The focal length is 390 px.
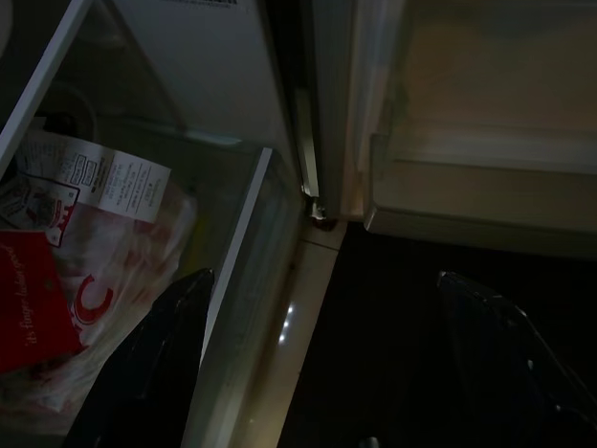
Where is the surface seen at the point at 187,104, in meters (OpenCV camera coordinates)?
(-0.097, -0.104, 0.340)

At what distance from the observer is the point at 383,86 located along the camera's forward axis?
0.977 feet

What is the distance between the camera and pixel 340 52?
0.874ft

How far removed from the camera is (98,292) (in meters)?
0.269

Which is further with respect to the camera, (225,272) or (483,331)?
(225,272)

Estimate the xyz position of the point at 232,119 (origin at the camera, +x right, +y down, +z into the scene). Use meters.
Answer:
(-0.059, -0.094, 0.349)

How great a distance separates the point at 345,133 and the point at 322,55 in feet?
0.333

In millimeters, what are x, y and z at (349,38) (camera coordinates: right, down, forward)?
(34, -122, 255)

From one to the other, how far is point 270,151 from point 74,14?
0.186 meters

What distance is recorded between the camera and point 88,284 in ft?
0.876

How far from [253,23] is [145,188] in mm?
131

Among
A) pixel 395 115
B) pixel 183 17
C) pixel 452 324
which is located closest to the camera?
pixel 452 324

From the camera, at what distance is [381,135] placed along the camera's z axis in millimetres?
378

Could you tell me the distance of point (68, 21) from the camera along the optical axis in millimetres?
231

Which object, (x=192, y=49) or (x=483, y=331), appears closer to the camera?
(x=483, y=331)

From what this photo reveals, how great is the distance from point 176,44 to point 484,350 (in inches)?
10.61

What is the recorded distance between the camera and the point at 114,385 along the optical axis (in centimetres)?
6.9

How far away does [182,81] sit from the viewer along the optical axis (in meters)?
0.310

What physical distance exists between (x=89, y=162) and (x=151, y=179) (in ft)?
0.133

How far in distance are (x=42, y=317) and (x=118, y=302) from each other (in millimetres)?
47

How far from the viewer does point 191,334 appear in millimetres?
90

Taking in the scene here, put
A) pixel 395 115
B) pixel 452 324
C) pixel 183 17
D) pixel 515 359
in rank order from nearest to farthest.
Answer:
1. pixel 515 359
2. pixel 452 324
3. pixel 183 17
4. pixel 395 115
